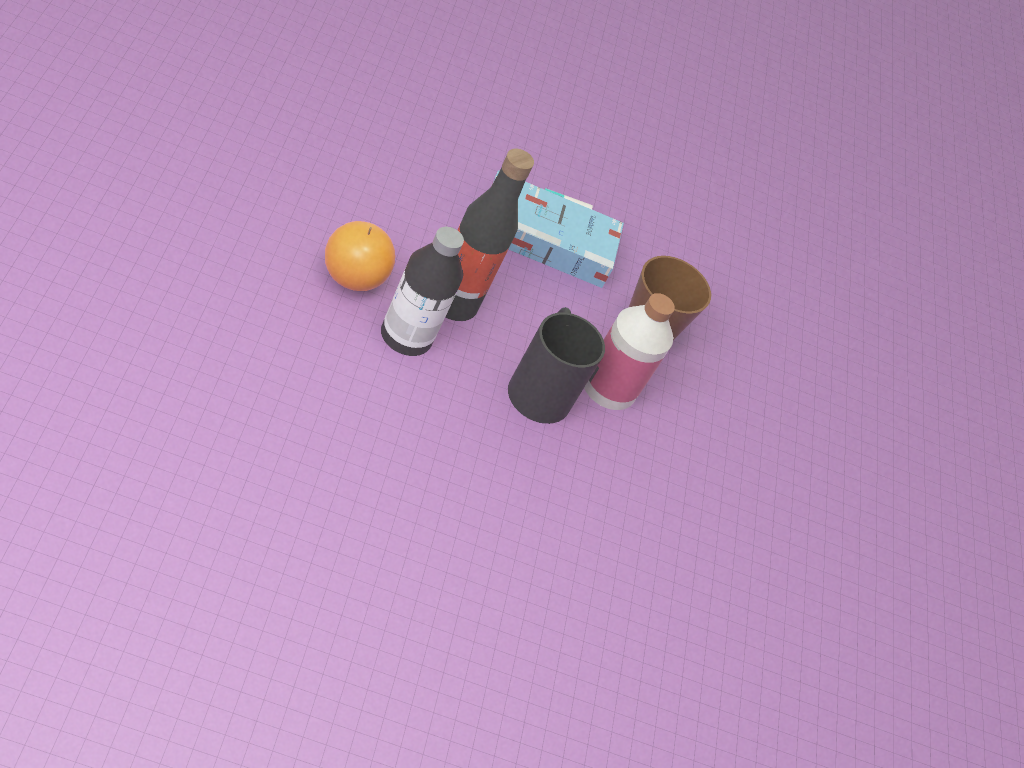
Q1. Is the width of the bottle seen at [632, 353] above 0.03 m?
A1. Yes.

Q2. For this image, determine the depth of the bottle seen at [632, 353]. A rough figure will do. Use a full sentence.
A2. The distance between the lens and the bottle seen at [632, 353] is 1.6 m.

